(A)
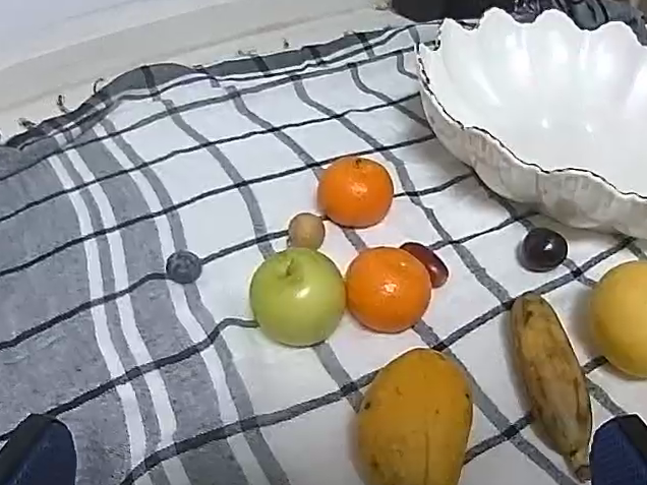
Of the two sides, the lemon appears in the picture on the right.
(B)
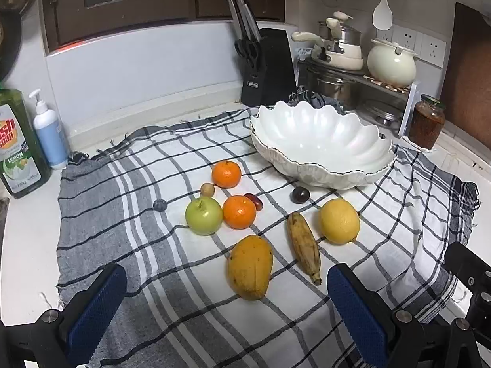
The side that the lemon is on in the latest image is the right.
